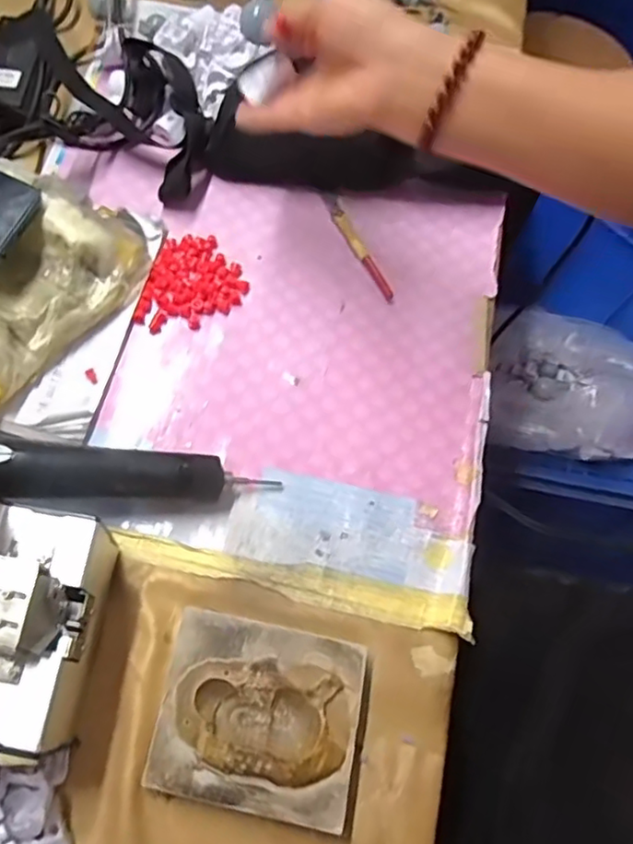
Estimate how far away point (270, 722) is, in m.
0.353
